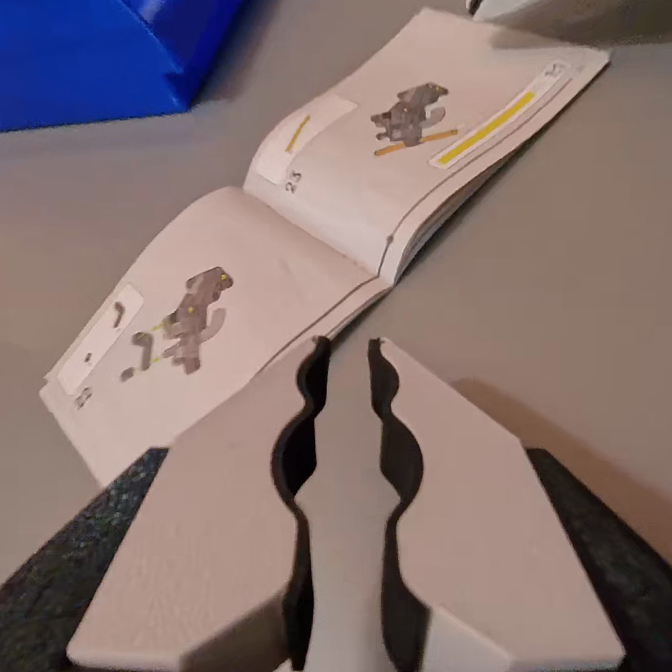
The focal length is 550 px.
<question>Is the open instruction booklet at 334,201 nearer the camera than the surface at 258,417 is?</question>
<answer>No.</answer>
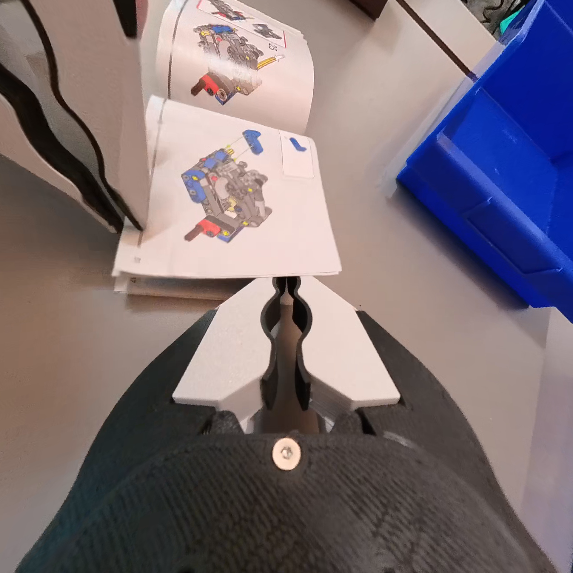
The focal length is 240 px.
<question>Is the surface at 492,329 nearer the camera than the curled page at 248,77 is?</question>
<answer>No.</answer>
